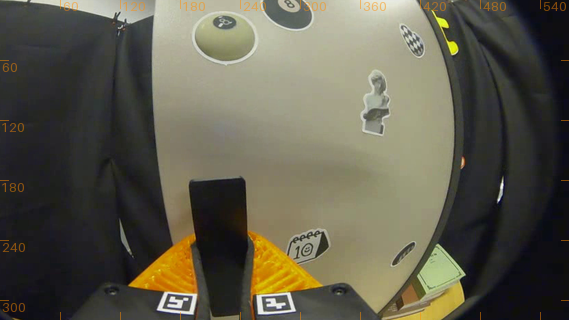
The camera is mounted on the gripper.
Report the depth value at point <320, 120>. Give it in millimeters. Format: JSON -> {"result_mm": 164}
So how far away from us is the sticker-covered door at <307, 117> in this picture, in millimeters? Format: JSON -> {"result_mm": 159}
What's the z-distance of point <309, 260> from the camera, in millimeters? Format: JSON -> {"result_mm": 176}
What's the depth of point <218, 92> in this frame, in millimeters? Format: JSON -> {"result_mm": 131}
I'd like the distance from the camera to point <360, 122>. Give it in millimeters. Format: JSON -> {"result_mm": 180}
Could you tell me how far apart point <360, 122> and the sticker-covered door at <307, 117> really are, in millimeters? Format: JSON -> {"result_mm": 54}
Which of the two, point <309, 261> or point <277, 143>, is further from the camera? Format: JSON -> {"result": "point <309, 261>"}
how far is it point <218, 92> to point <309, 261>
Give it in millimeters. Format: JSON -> {"result_mm": 172}
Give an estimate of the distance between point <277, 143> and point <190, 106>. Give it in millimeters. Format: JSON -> {"result_mm": 66}
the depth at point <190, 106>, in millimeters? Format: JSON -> {"result_mm": 129}
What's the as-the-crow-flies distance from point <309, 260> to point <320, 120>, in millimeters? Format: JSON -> {"result_mm": 134}
